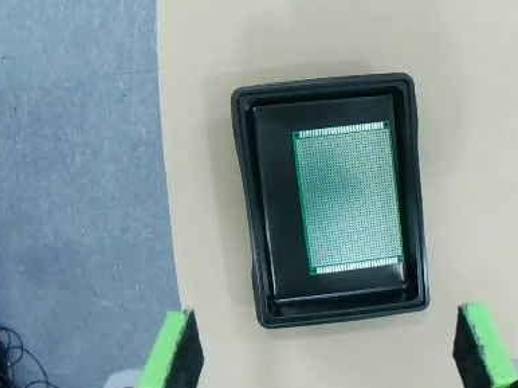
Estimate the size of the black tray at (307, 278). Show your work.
Physical size: about 18.9 cm
Edge pixels: (320, 80), (347, 319)
Apparent size = sqrt((347 - 320)^2 + (319 - 80)^2) = 241 px
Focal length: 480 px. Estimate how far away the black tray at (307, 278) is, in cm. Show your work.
Depth = focal length * physical size / apparent size = 480 * 18.9 / 241 = 37.6 cm
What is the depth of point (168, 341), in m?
0.122
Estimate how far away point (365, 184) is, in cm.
39.4
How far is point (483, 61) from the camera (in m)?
0.398
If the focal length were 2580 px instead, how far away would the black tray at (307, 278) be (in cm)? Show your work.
Depth = focal length * physical size / apparent size = 2580 * 18.9 / 241 = 202.3 cm
